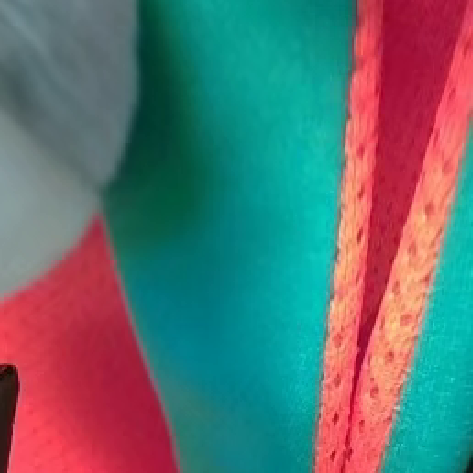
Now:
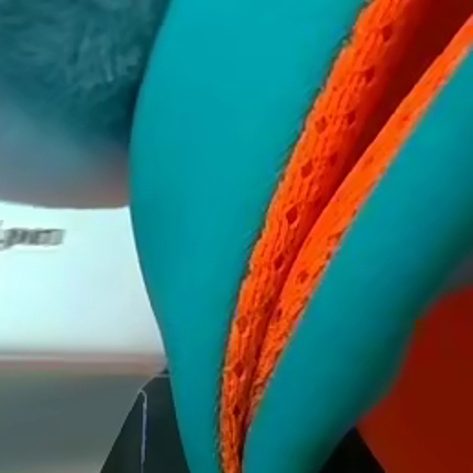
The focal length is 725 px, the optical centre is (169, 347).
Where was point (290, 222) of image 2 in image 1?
moved
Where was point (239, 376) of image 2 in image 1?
moved
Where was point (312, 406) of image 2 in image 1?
moved
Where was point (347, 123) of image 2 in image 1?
moved
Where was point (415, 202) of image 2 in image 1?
moved
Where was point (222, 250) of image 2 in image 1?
moved
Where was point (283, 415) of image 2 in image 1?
moved
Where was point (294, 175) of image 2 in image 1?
moved
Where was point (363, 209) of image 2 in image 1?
moved
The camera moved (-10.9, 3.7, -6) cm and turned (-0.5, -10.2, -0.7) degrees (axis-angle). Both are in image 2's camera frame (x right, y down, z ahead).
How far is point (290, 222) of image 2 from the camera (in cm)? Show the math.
Match in image 1: it moved, so can't triangulate
Depth ≈ 7.1 cm
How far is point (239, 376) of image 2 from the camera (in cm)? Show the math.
Match in image 1: it moved, so can't triangulate
Depth ≈ 8.1 cm
